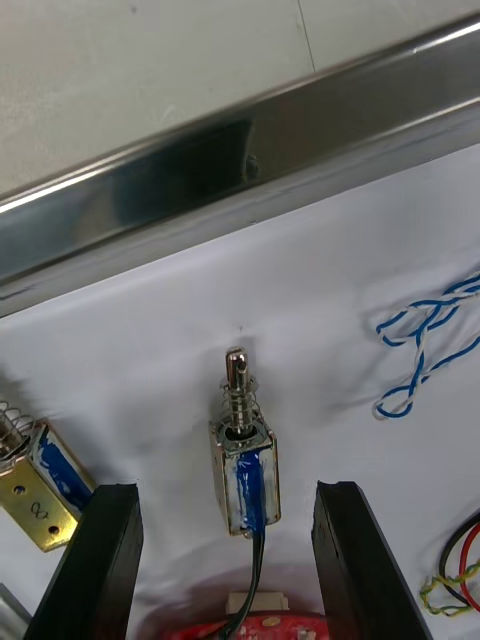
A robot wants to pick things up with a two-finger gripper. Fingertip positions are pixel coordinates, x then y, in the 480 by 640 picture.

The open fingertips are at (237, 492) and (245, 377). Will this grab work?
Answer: No

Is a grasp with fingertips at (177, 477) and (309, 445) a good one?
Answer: Yes

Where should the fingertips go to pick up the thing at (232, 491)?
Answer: [[169, 446], [309, 431]]

